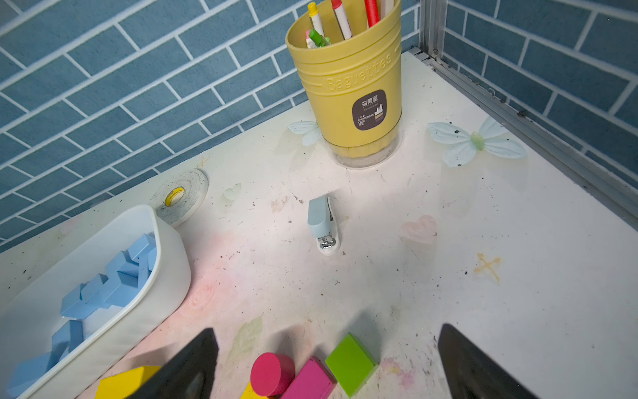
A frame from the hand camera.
1. Please compare the spot at <216, 115> and the spot at <346, 130> and say which is nearer to the camera.
the spot at <346, 130>
2. Give an estimate of the distance between the spot at <346, 130> and the spot at <552, 250>.
0.229 m
3. Verify: the spot at <379, 283> has smaller depth from the camera than the spot at <462, 148>.
yes
4. whats closer to the camera the spot at <552, 250> or the spot at <538, 355>
the spot at <538, 355>
